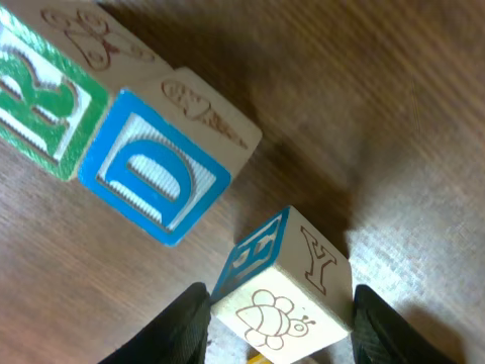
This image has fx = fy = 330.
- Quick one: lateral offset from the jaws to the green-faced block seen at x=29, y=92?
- Around 54 mm left.
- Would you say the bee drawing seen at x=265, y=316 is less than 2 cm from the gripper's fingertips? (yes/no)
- yes
